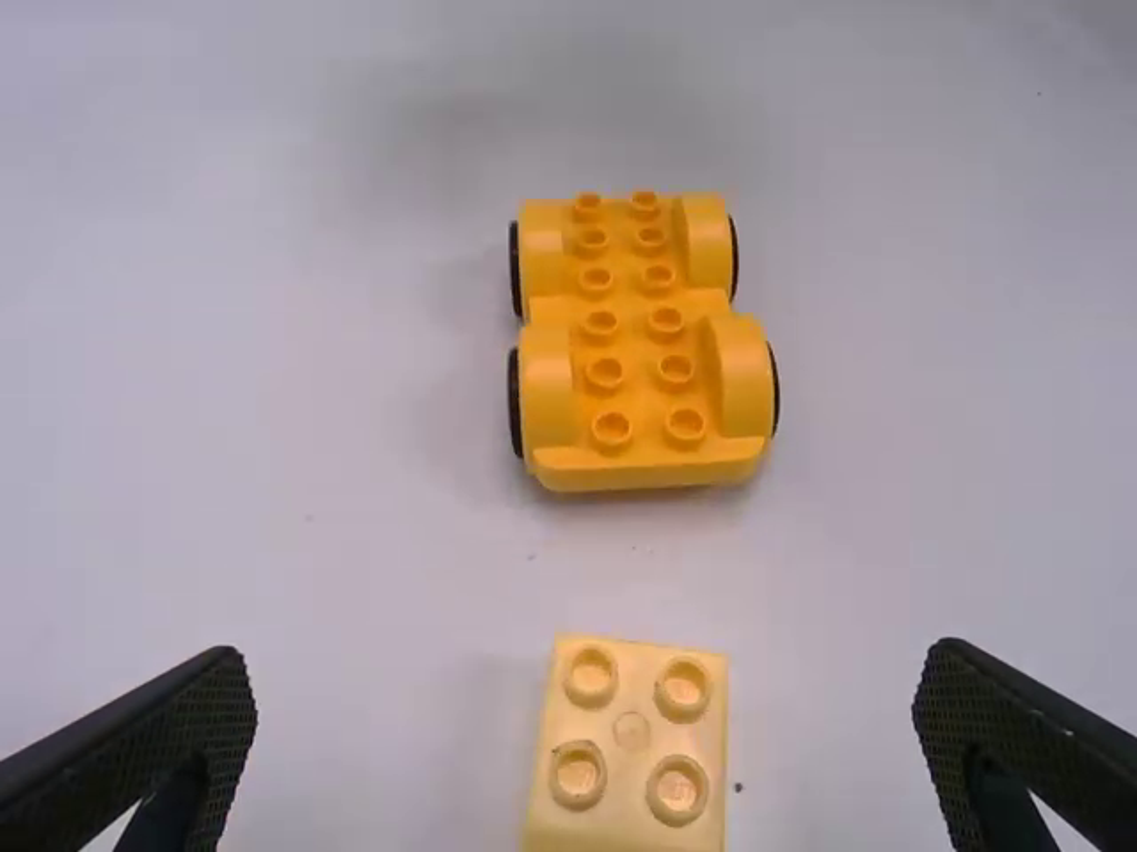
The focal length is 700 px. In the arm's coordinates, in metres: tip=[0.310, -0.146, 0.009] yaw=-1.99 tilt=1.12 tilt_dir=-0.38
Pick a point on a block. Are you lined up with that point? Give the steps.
Block: pixel (628, 744)
Spot straight below the gripper: (600, 739)
Offset right in the image ≈ 0.005 m
Offset up in the image ≈ -0.001 m
Image right, in the arm's axes = (cos(yaw), sin(yaw)) = (cos(-1.99), sin(-1.99)) = (-0.407, -0.913)
Image up, in the arm's axes = (-sin(yaw), cos(yaw)) = (0.913, -0.407)
Move = offset right * image right + offset up * image up = 0.005 * (-0.407, -0.913) + (-0.001) * (0.913, -0.407) = (-0.003, -0.004) m
Target = tip + move = (0.310, -0.146) + (-0.003, -0.004) = (0.307, -0.150) m
Distance to move = sqrt((-0.003)^2 + (-0.004)^2) = 0.005 m
Lined up (within 0.02 m)? 0.005 < 0.02, so yes
